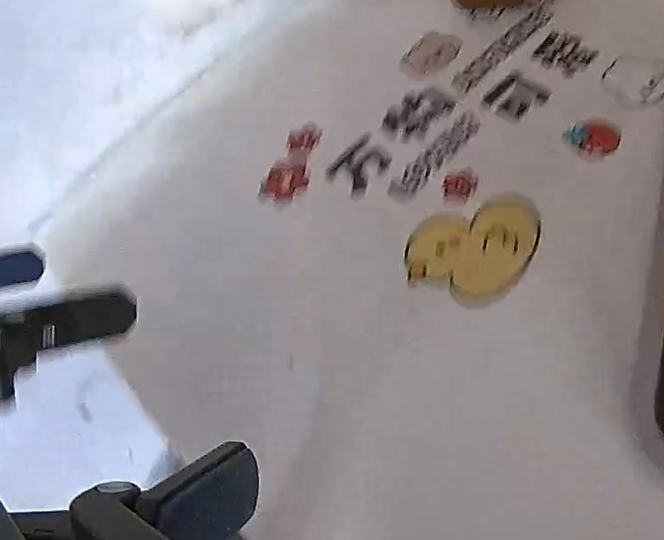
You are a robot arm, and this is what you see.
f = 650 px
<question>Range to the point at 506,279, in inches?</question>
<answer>12.4 inches</answer>
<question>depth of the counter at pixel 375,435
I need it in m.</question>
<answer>0.297 meters</answer>
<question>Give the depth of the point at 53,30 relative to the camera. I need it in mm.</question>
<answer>385 millimeters</answer>
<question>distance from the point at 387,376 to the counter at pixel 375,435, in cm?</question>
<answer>2.9 centimeters</answer>
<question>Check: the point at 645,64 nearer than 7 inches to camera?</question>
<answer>no</answer>
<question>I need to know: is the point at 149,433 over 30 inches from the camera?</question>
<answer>no</answer>
